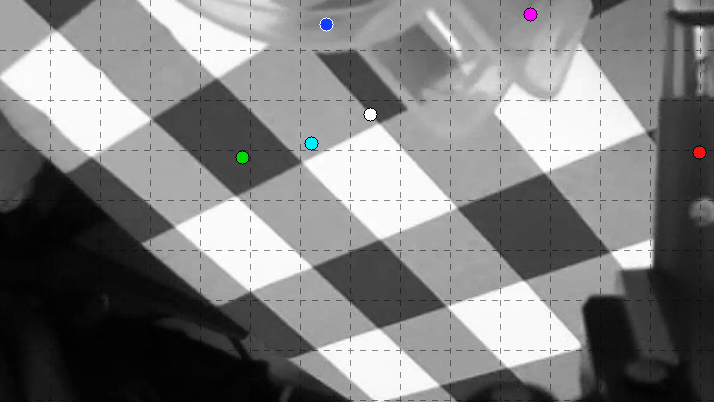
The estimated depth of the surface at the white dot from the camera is 327 mm.
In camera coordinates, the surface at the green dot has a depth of 367 mm.
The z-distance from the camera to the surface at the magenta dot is 272 mm.
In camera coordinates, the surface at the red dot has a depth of 154 mm.
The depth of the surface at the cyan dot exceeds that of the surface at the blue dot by 150 mm.
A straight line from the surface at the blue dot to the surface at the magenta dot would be 95 mm long.
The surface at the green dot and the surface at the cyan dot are 33 mm apart.
